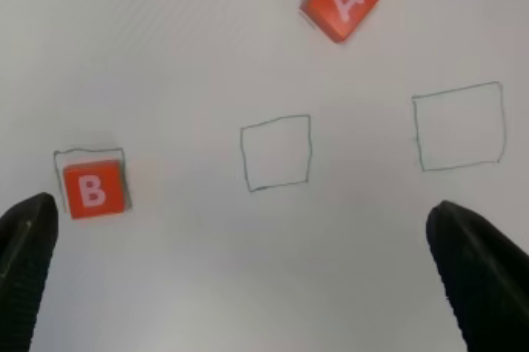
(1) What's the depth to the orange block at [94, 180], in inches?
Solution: I'd estimate 10.9 in.
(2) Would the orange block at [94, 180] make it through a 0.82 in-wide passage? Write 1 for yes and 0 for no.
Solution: 0
